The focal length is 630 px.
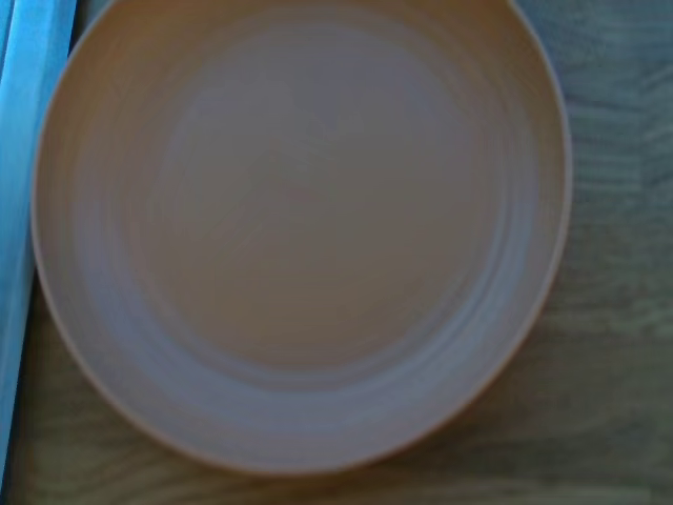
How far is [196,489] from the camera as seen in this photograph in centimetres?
23.0

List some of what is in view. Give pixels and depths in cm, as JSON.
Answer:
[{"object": "plate", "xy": [300, 230], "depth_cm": 23.8}]

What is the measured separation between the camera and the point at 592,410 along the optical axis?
0.716ft

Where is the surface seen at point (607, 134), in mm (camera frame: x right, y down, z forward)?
(96, -45, 234)

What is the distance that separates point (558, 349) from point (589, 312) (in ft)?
0.056

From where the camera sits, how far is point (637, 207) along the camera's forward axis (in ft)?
0.749

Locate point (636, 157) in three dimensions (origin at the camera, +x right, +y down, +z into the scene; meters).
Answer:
(0.106, -0.036, 0.231)

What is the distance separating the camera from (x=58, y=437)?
0.240 meters

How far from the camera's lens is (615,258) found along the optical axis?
0.226 meters

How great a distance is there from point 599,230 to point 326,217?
99 millimetres

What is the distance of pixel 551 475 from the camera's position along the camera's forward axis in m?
0.216

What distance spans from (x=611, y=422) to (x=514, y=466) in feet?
0.119

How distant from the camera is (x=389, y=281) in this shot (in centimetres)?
23.0

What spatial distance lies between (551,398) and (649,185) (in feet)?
0.277

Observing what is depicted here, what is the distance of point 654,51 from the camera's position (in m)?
0.237
